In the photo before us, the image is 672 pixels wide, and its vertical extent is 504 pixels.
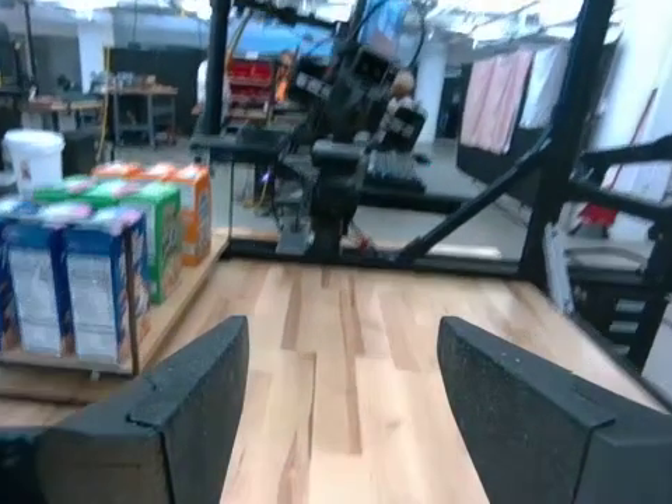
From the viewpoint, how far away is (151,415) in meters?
0.059

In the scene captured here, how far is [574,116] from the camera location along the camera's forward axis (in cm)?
71.9

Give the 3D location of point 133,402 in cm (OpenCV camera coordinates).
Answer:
(-2.9, 2.2, 6.3)

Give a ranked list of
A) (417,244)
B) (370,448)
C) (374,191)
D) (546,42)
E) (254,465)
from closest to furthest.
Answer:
1. (254,465)
2. (370,448)
3. (417,244)
4. (374,191)
5. (546,42)

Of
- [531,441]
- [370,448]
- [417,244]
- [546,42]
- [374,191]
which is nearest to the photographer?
[531,441]

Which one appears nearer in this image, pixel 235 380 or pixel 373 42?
pixel 235 380

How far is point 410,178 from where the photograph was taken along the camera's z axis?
48.56 inches

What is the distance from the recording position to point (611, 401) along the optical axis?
0.223ft

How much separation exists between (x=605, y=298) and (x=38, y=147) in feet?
13.349

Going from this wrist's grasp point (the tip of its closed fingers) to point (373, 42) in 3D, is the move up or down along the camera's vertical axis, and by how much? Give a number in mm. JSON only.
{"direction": "up", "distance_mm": 302}

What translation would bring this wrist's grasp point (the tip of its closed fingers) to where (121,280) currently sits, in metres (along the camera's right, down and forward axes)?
(-0.177, 0.003, 0.246)

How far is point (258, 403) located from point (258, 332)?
136 millimetres

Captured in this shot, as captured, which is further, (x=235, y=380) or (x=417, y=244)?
(x=417, y=244)

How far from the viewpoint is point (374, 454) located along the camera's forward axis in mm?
387

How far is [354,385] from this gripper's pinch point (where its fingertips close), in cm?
38.6

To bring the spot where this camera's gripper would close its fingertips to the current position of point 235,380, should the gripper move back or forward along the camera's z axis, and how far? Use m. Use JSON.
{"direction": "back", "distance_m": 0.019}

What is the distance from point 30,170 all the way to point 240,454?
13.411 ft

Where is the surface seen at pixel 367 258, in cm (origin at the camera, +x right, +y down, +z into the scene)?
(5.2, 1.1, 79.0)

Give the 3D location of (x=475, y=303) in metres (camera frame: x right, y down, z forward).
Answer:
(0.211, 0.078, 0.708)

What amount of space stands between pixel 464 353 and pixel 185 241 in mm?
559

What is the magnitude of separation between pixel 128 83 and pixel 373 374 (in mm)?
4945

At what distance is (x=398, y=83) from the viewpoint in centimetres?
63.5

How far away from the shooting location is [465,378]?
0.305ft

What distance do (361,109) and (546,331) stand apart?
388mm

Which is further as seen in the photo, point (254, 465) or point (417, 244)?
point (417, 244)

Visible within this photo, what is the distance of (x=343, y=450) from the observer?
15.29 inches

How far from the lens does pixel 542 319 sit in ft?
2.197
